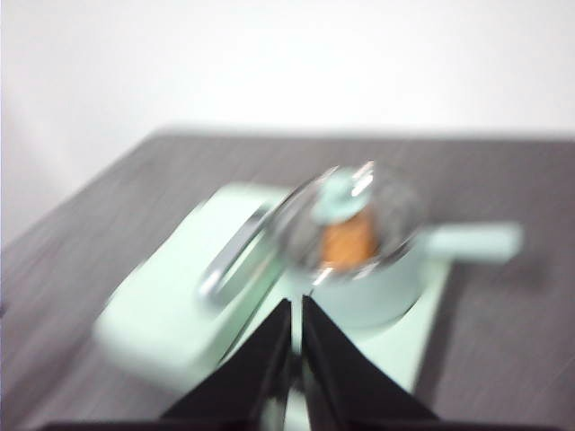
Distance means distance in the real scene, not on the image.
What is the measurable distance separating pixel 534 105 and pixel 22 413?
33.41 inches

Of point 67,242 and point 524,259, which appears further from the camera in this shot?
point 67,242

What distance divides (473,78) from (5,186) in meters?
1.42

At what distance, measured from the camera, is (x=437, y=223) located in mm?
575

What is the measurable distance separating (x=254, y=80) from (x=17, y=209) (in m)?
1.03

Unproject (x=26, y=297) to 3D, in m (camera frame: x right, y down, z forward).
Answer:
(-0.441, 0.138, 0.669)

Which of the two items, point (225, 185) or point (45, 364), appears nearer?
point (45, 364)

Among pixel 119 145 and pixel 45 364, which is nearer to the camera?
pixel 45 364

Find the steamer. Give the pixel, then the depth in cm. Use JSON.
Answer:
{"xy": [368, 287], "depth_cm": 36.7}

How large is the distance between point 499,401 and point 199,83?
2.774 feet

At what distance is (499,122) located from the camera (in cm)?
70.0

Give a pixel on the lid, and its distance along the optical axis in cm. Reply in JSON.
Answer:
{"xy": [340, 200], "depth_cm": 38.6}

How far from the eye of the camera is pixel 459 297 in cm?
47.2

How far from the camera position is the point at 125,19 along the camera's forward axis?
2.996 feet

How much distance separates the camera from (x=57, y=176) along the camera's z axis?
1.50 metres

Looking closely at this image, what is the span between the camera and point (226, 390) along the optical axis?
0.07 meters

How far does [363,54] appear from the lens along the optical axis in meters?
0.73

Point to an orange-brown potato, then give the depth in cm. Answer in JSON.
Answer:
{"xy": [349, 239], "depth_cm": 39.5}

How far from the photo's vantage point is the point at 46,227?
2.735 ft

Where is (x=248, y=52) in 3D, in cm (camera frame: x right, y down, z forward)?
(-9.5, -33.1, 83.0)
